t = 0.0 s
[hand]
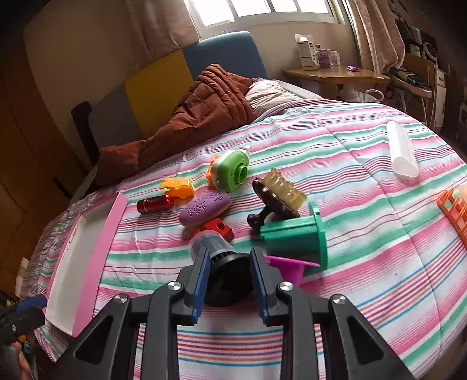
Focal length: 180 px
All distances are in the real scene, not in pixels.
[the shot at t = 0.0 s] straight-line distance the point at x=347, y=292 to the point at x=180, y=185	10.7 inches
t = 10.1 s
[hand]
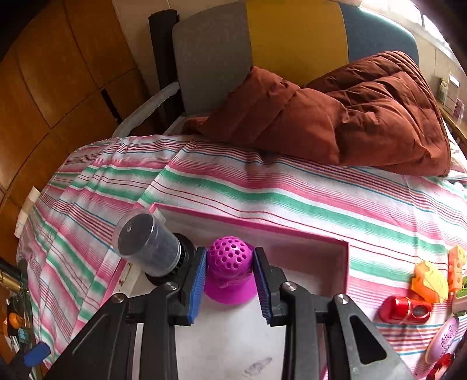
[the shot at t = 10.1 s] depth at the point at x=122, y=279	5.7 inches
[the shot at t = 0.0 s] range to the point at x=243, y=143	14.0 inches
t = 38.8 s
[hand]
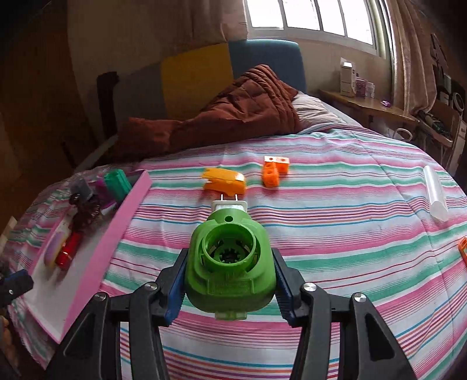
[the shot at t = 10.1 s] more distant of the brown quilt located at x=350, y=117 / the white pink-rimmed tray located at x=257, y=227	the brown quilt
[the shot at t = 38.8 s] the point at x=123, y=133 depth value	14.4 inches
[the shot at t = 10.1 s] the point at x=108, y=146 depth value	15.1 inches
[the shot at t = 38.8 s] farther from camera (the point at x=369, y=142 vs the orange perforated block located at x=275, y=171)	the point at x=369, y=142
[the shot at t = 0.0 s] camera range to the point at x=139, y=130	34.5 inches
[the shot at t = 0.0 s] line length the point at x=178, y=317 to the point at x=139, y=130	41.9 inches
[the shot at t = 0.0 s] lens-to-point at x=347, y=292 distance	4.8 inches
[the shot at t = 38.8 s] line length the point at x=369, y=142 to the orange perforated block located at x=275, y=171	12.6 inches
